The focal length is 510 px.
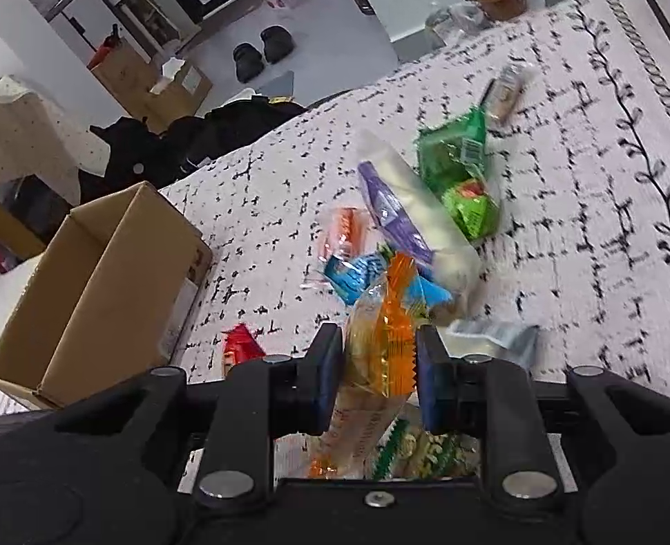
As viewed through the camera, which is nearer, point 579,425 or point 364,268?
point 579,425

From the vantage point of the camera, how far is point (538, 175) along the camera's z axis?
289 mm

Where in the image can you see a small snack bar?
(507, 88)

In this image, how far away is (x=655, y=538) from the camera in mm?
43

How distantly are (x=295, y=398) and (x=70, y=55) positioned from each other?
2056 mm

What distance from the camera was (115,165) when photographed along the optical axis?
59.61 inches

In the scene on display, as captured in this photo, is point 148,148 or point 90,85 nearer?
point 148,148

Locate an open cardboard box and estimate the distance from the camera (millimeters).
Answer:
[103, 281], 369 millimeters

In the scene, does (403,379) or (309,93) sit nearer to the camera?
(403,379)

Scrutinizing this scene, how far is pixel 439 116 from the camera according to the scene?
0.371 m

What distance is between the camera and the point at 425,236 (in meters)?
0.272

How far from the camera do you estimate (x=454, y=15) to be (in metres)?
1.123

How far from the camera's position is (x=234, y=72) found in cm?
207.6

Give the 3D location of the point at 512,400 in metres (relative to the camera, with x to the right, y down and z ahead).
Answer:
(0.029, 0.022, 0.081)

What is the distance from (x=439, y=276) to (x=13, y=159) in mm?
1466

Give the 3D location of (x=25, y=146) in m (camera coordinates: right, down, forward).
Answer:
(-0.888, -0.325, 1.249)

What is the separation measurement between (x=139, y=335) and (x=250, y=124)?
0.951 m

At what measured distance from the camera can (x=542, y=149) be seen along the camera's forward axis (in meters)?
0.303

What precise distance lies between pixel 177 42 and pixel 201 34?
22.3 centimetres

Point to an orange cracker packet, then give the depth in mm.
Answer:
(382, 344), 130 mm
